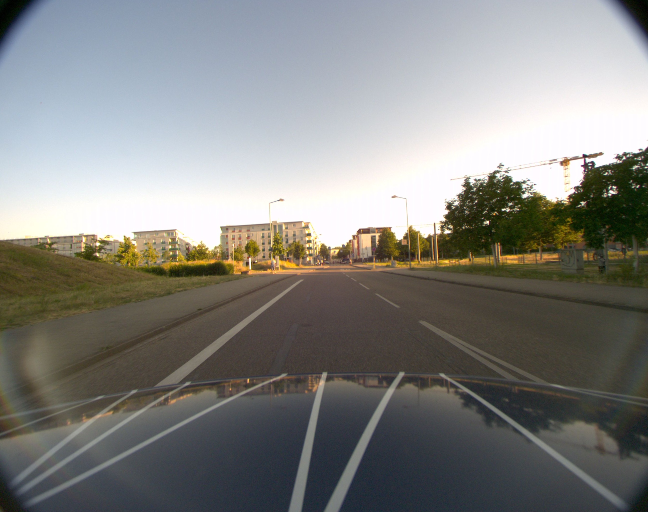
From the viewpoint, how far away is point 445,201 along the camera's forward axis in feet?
57.9

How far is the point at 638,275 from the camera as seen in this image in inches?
394

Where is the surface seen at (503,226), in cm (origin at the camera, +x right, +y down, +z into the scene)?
(1130, -205, 1445)

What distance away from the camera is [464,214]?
1744 cm

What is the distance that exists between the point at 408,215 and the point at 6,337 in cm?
2803

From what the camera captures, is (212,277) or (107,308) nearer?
(107,308)

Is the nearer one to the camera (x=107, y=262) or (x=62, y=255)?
(x=62, y=255)

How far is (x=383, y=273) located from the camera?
81.7 feet

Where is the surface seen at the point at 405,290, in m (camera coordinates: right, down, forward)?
(4.08, 1.63, 11.58)

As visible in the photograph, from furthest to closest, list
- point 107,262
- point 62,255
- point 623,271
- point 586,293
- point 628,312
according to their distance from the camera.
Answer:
point 107,262 → point 62,255 → point 623,271 → point 586,293 → point 628,312

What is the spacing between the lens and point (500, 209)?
1587 cm

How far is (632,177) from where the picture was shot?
9.57 meters

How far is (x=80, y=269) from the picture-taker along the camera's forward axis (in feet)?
52.9

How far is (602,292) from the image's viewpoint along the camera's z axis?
840 centimetres

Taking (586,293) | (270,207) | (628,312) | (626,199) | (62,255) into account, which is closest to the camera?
(628,312)

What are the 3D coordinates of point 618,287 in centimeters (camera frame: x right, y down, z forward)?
(1153, 113, 895)

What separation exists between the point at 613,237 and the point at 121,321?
738 inches

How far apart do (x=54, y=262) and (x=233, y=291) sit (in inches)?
541

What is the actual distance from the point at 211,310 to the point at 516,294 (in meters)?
11.6

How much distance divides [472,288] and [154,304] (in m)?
14.2

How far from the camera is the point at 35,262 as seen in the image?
1417 cm

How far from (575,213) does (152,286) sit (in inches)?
967
